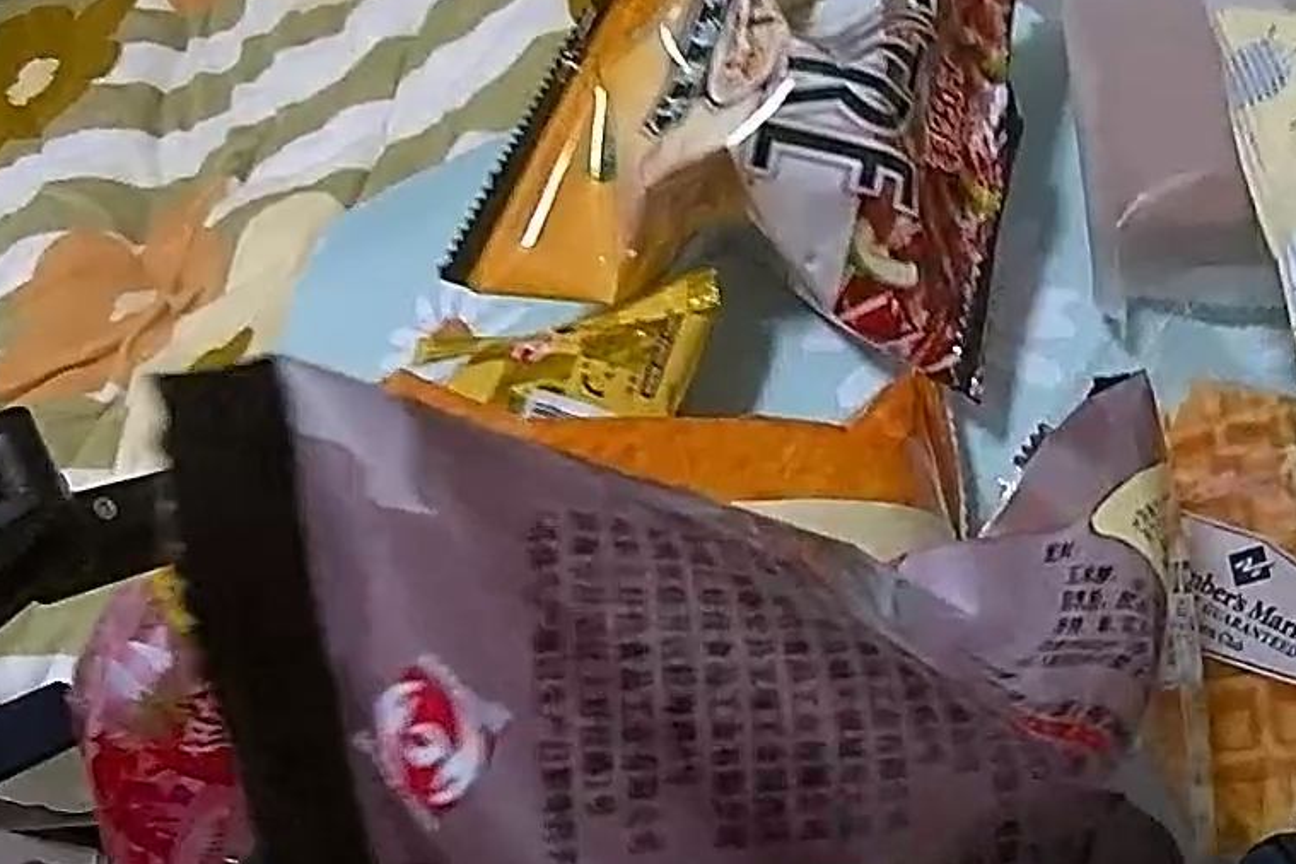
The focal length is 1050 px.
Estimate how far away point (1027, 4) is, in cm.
23.6
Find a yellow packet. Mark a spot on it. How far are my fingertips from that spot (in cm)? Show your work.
Where the fingertips would meet: at (797, 837), depth ≈ 12.9 cm
Yellow packet: at (625, 362), depth ≈ 21.7 cm
Forward = object depth − fingertip depth = 21.7 − 12.9 = 8.8 cm
Right of the fingertips ≈ -3.5 cm
Down from the fingertips ≈ -7.6 cm
Total distance = √(forward² + right² + down²) = √(8.8² + (-3.5)² + (-7.6)²) = 12.1 cm
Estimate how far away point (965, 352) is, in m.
0.204
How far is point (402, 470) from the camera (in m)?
0.074
